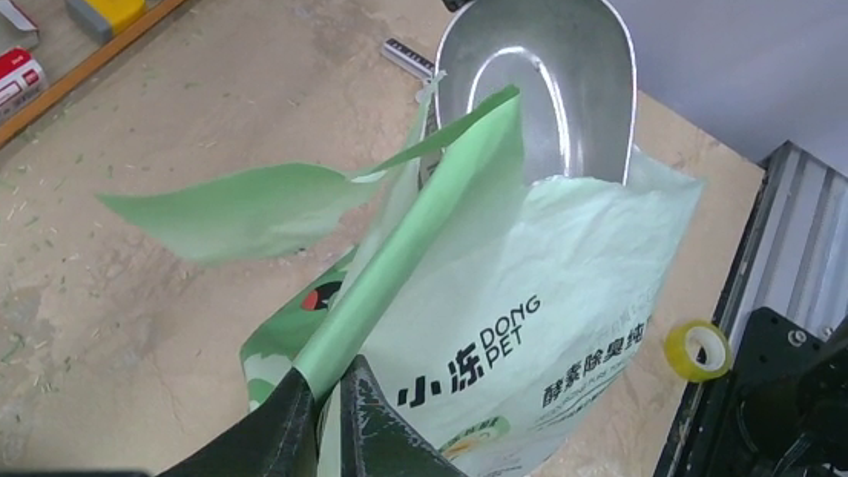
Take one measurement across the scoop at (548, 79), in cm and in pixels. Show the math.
Real span ≈ 7.3 cm
Edge pixels: (446, 76), (635, 82)
Span in pixels = √((635 − 446)² + (82 − 76)²) = 189 px
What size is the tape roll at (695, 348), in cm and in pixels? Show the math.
Real span ≈ 5.3 cm
Edge pixels: (666, 360), (729, 342)
Span in pixels = √((729 − 666)² + (360 − 342)²) = 66 px
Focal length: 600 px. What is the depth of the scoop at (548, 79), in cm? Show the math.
Depth = focal length × real span / span in pixels = 600 × 7.3 / 189 = 23.2 cm
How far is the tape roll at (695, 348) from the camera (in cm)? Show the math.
Depth = focal length × real span / span in pixels = 600 × 5.3 / 66 = 48.2 cm
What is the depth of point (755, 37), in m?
0.536
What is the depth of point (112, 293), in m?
0.412
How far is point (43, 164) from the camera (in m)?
0.439
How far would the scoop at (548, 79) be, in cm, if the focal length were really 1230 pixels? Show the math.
Depth = focal length × real span / span in pixels = 1230 × 7.3 / 189 = 47.5 cm
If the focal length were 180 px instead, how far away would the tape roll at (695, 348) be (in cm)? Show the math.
Depth = focal length × real span / span in pixels = 180 × 5.3 / 66 = 14.5 cm
